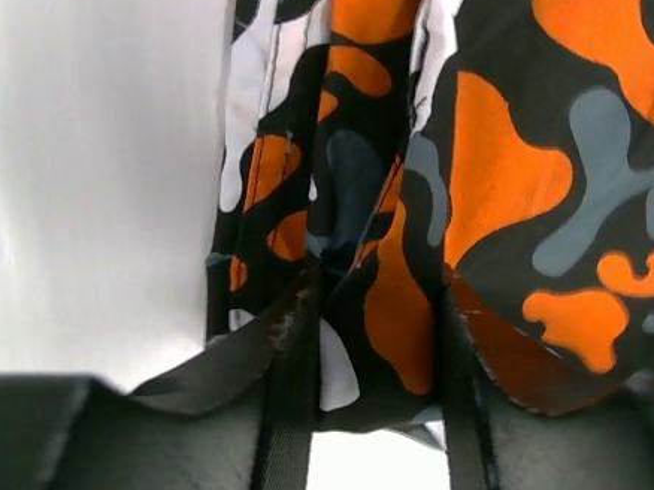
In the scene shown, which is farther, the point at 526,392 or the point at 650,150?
the point at 650,150

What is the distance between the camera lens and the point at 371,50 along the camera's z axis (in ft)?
0.436

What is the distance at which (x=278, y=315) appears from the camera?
0.109 metres

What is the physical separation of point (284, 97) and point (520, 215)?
70mm

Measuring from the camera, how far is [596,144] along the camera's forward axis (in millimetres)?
153

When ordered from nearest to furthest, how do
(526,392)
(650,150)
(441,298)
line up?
1. (526,392)
2. (441,298)
3. (650,150)

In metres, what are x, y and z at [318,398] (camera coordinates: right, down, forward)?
(-0.002, 0.033, 0.130)

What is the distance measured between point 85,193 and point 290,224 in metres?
0.048

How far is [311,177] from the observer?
14.1 cm

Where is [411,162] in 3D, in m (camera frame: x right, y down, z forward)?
(0.019, -0.019, 0.128)

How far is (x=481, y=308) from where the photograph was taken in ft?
0.357

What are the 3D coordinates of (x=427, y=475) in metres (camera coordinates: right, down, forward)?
(0.033, 0.074, 0.188)

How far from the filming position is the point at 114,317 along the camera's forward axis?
0.148 metres

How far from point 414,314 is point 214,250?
0.178ft

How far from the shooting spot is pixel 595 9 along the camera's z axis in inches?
5.59

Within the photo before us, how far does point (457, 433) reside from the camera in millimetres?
101

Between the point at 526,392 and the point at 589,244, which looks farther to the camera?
the point at 589,244

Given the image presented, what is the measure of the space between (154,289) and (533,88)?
0.109 m

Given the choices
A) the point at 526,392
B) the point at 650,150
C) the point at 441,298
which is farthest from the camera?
the point at 650,150

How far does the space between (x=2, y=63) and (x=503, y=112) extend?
0.381 ft

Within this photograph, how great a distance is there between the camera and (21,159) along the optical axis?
0.134 m

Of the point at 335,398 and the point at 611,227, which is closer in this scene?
the point at 335,398

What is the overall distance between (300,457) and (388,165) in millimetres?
70
